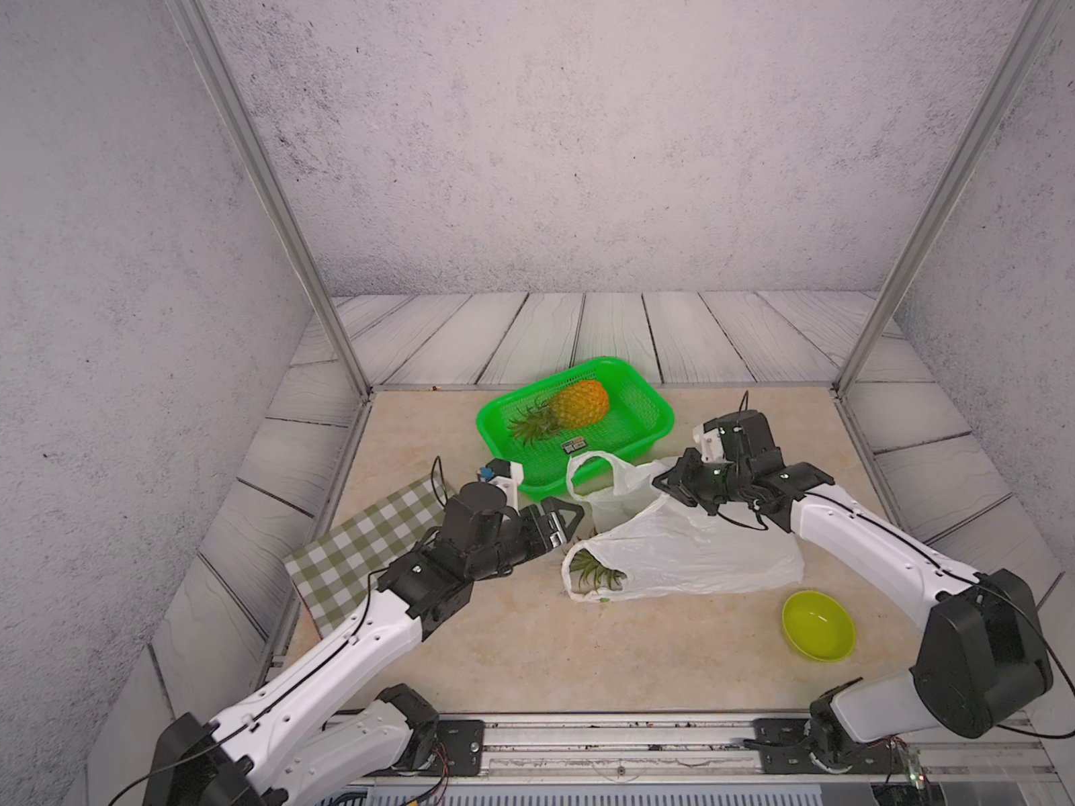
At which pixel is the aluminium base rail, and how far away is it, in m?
(519, 749), 0.759 m
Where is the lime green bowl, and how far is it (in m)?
(818, 627), 0.854 m
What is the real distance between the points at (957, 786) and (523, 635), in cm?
66.7
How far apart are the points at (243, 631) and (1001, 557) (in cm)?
123.8
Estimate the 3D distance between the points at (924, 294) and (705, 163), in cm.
50.5
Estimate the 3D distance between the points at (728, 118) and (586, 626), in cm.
87.6
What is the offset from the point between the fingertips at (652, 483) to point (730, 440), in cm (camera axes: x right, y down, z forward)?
8.1, -7.6, -16.4
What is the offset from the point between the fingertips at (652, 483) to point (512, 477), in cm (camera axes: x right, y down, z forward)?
-21.6, -2.3, -12.9
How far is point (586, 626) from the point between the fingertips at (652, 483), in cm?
27.1
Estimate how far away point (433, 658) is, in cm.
84.0
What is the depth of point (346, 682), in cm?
46.6
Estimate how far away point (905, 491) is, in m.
1.067
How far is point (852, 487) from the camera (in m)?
1.051
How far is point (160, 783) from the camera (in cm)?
40.6
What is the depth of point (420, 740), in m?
0.650
